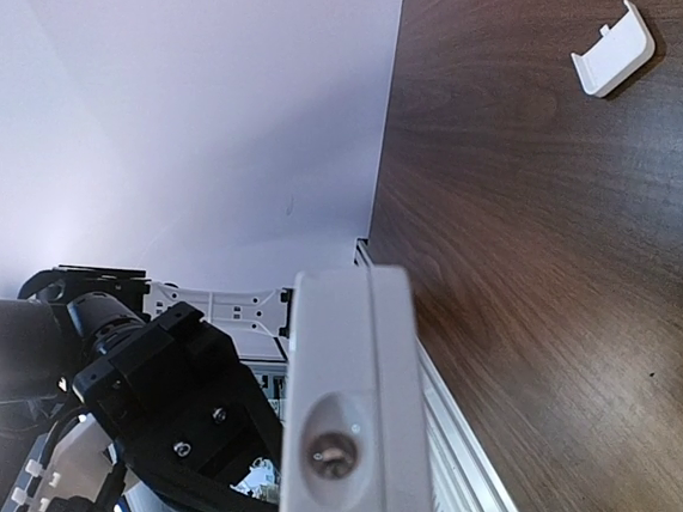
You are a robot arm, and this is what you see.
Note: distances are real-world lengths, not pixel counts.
**Determine the distance from point x=282, y=16 to point x=73, y=274. Round it. Write numbers in words.**
Fifty-seven centimetres.

**Depth estimate for point x=73, y=274, please. Round it. Write numbers in words.**
Twenty-four centimetres.

**In three-dimensional space, how far apart are point x=99, y=211 and point x=269, y=258? Round it. Write numbers in words.**
Thirty-five centimetres.

